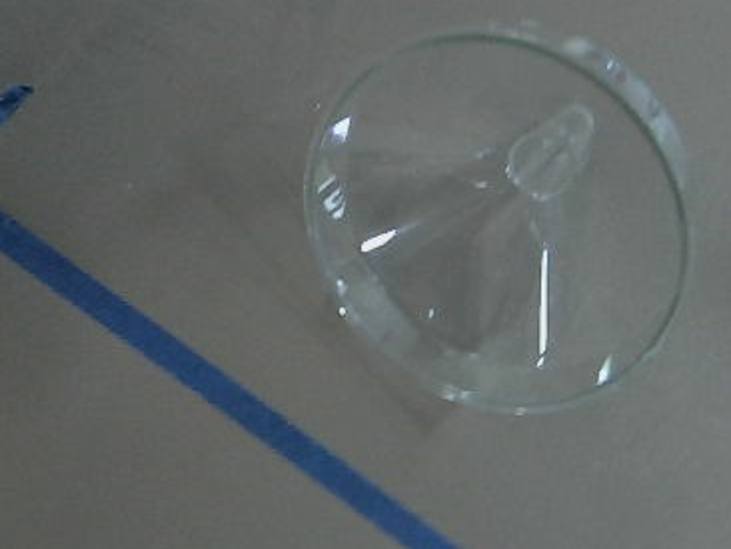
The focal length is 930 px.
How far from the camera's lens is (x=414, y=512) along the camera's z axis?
29.1 centimetres

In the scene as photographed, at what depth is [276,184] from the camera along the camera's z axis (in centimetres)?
30.5

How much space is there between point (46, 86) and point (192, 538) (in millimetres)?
145

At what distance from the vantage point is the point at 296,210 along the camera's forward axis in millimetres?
305

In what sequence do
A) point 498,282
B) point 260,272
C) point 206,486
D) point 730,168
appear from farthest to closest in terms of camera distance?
point 730,168, point 498,282, point 260,272, point 206,486

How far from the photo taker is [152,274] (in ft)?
0.942

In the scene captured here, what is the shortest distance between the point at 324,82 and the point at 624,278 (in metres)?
0.127

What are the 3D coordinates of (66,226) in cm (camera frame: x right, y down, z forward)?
(-9.0, -1.4, 28.4)

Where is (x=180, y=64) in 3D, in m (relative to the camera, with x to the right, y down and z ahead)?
(-0.060, -0.068, 0.307)

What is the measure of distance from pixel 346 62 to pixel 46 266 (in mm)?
121

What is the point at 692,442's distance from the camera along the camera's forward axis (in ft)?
1.061

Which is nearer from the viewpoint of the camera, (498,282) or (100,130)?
(100,130)

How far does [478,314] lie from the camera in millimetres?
313

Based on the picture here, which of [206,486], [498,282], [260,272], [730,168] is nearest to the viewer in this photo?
[206,486]

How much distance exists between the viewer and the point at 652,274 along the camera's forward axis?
33.5 cm

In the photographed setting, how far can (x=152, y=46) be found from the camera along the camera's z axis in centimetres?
30.6

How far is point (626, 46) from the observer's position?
0.357m

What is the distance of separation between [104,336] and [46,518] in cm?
5.4

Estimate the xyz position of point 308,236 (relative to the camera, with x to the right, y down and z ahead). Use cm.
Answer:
(-1.8, -1.2, 30.3)

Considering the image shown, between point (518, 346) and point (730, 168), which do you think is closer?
point (518, 346)

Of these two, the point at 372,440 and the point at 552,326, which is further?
the point at 552,326

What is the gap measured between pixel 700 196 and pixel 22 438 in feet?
0.824
